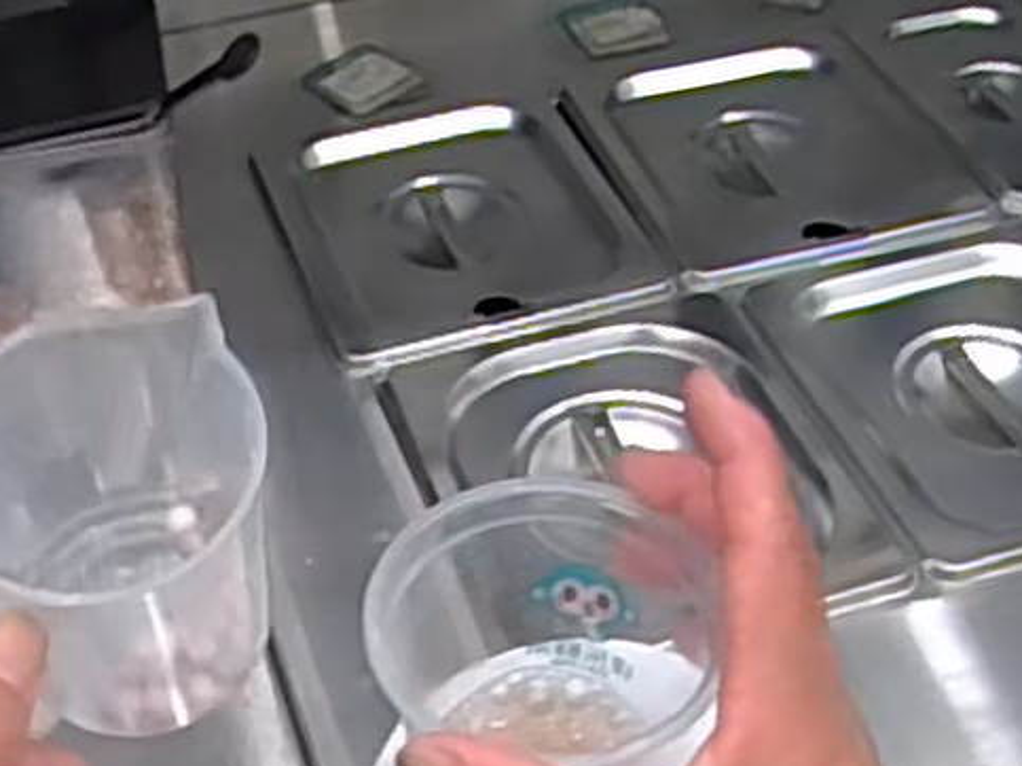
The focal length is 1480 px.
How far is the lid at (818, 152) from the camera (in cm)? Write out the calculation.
Edges: (605, 102), (988, 204)
Actual size: about 19.6 cm
Apparent size = sqrt((988 - 605)^2 + (204 - 102)^2) = 396 px
Depth = focal length * actual size / apparent size = 1480 * 19.6 / 396 = 73.3 cm
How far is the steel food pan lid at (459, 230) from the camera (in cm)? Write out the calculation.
Edges: (282, 236), (645, 238)
Actual size: about 17.2 cm
Apparent size = sqrt((645 - 282)^2 + (238 - 236)^2) = 363 px
Depth = focal length * actual size / apparent size = 1480 * 17.2 / 363 = 70.1 cm
